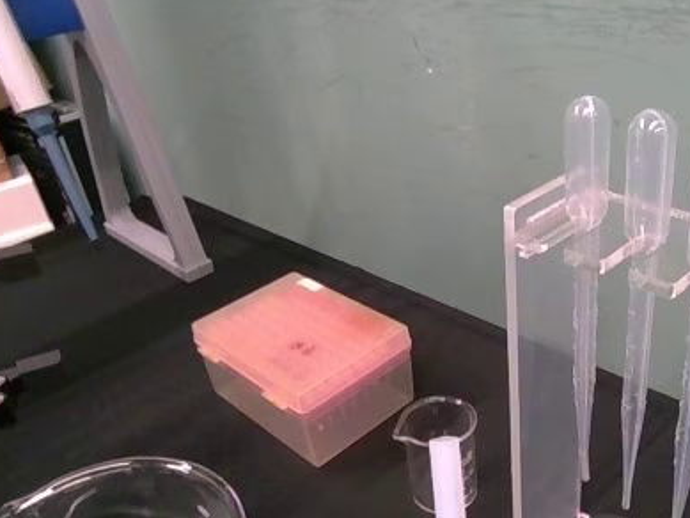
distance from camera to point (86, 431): 456 mm.
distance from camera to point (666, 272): 193 mm.
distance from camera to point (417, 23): 791 mm.
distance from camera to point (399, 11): 804 mm.
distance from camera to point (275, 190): 1196 mm.
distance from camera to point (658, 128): 183 mm.
